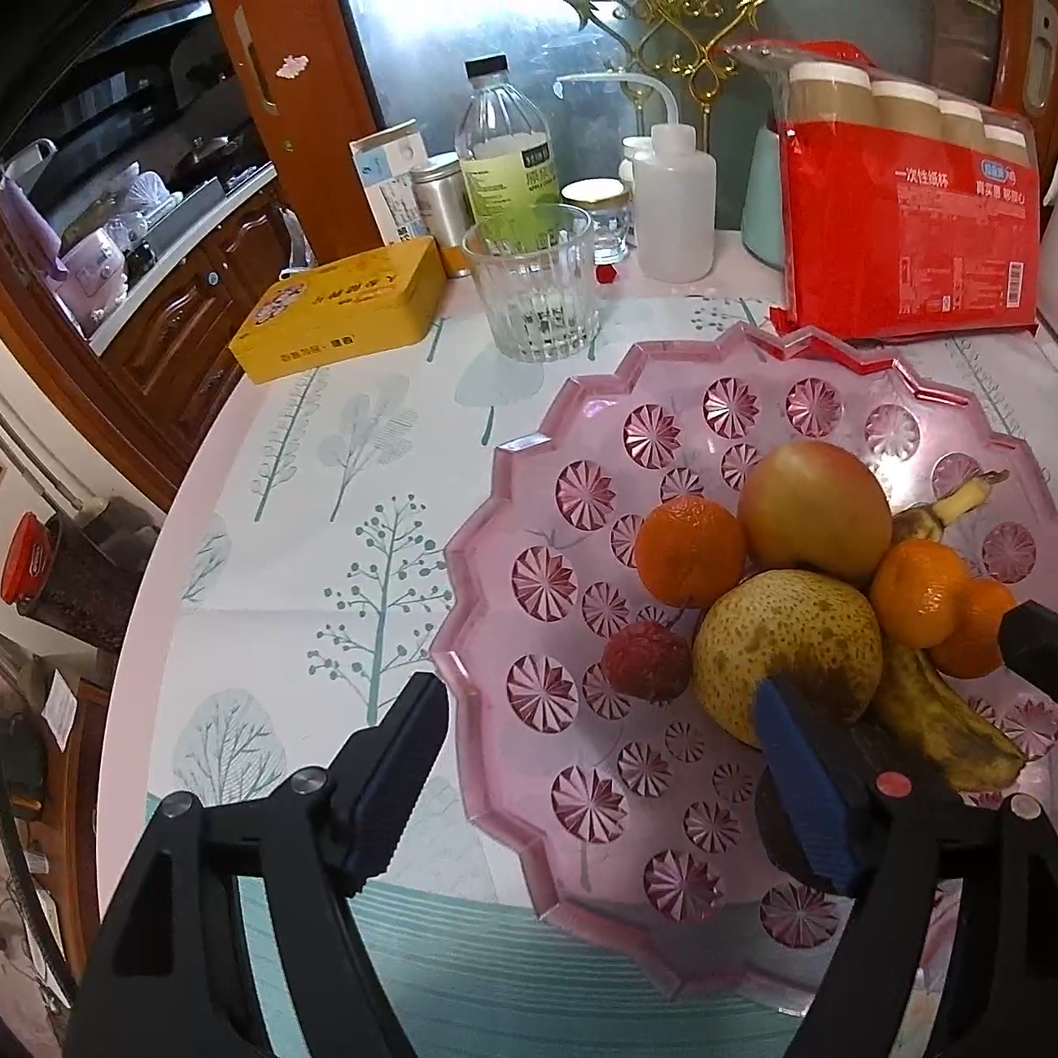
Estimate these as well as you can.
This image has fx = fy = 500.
The width of the wrinkled dark red fruit at column 645, row 659 is 3.1 centimetres.
The camera sees the yellow box at column 365, row 303 at a depth of 31.0 centimetres.
